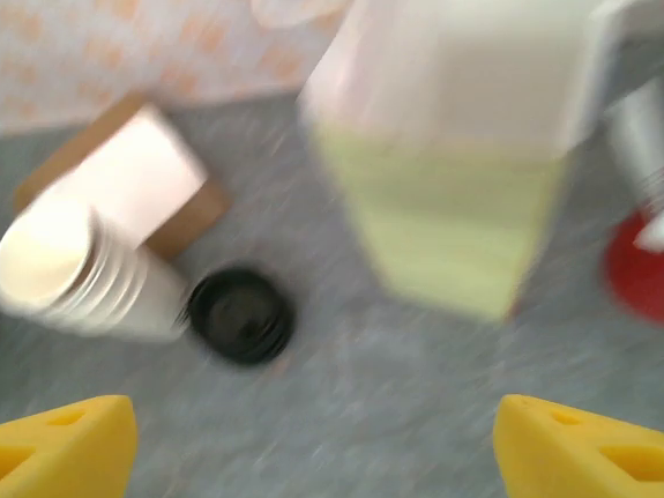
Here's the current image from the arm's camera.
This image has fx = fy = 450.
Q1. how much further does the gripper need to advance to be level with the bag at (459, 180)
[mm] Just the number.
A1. 115

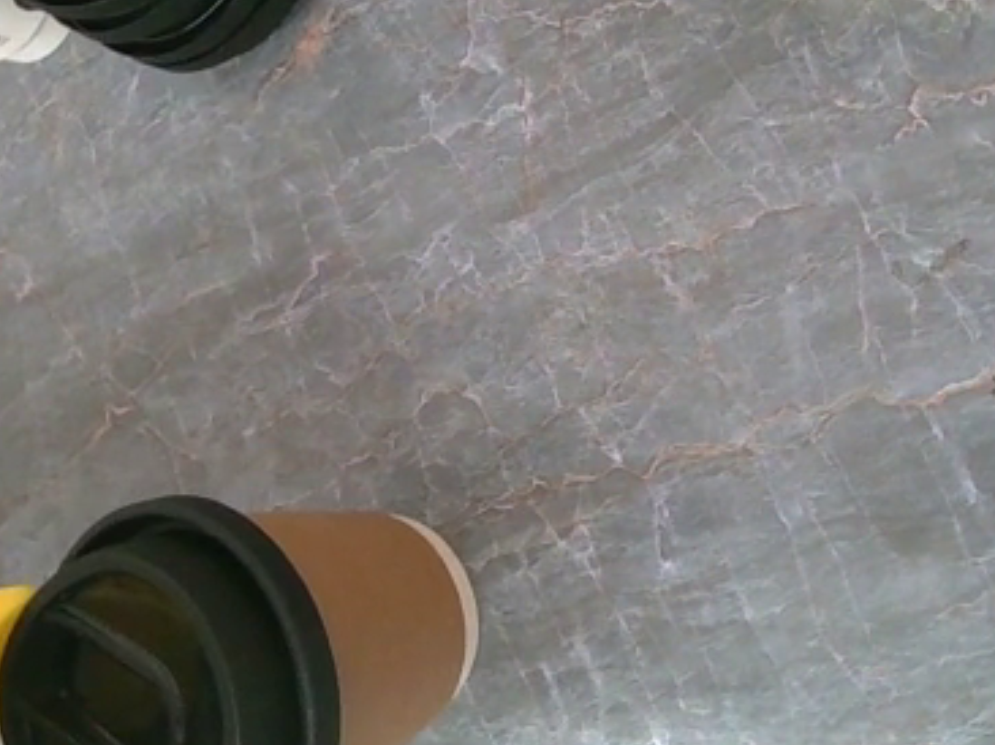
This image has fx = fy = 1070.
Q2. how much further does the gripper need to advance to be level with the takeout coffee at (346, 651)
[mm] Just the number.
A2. 110

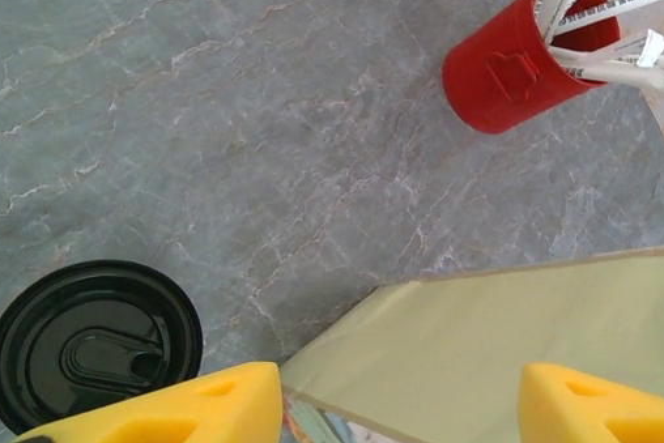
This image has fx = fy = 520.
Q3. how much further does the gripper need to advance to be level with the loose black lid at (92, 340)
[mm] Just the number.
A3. 126

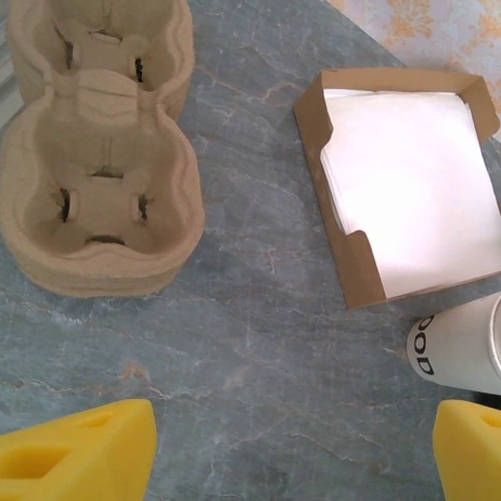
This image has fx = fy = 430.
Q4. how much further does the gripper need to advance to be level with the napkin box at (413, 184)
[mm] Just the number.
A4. 336

